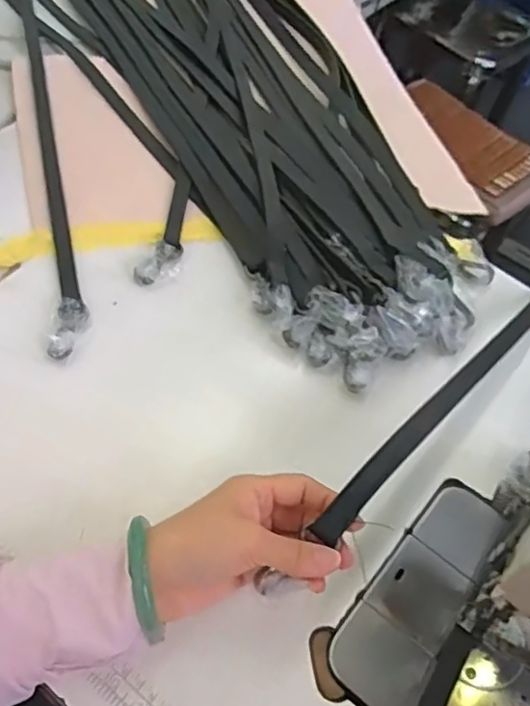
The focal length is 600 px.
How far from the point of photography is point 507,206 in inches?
46.19

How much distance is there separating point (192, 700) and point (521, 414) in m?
0.338

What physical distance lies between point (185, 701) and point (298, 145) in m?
0.497

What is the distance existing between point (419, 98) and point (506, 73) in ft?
1.311

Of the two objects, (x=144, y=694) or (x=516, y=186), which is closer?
(x=144, y=694)

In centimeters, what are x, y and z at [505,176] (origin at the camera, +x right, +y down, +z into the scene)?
(41.5, -29.6, 122.9)

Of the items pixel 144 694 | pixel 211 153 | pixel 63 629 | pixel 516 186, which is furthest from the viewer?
pixel 516 186

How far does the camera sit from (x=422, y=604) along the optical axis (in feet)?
1.270

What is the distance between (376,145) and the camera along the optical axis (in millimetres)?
681

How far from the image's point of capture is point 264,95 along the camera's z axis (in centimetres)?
68.3

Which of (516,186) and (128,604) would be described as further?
(516,186)

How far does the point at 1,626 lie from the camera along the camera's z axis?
265 mm

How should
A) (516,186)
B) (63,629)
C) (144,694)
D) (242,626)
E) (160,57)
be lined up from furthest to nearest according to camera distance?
1. (516,186)
2. (160,57)
3. (242,626)
4. (144,694)
5. (63,629)

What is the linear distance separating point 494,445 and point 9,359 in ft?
1.206

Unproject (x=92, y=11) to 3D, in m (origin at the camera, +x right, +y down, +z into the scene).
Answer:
(-0.204, -0.380, 0.744)

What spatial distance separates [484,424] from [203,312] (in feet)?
0.772

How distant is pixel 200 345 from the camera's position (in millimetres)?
486

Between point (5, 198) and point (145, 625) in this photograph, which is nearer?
point (145, 625)

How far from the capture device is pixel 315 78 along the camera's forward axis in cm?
75.0

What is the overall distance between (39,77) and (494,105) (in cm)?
131.4

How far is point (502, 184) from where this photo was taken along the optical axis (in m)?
1.226

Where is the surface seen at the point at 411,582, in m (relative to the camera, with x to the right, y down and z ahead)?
(0.095, 0.152, 0.395)

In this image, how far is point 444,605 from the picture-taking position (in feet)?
1.273
